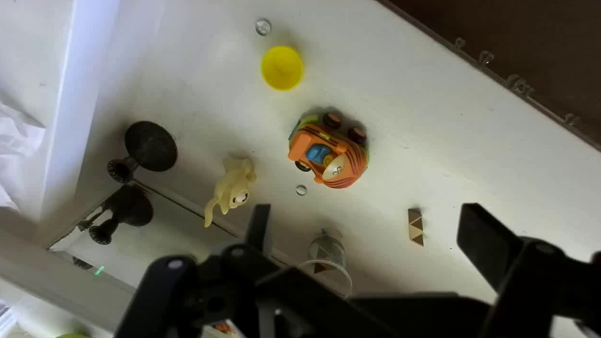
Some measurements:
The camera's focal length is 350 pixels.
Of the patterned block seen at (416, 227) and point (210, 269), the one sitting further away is the patterned block seen at (416, 227).
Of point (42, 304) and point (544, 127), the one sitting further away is point (544, 127).
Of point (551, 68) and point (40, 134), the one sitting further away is point (551, 68).
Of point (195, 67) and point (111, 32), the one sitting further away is point (195, 67).
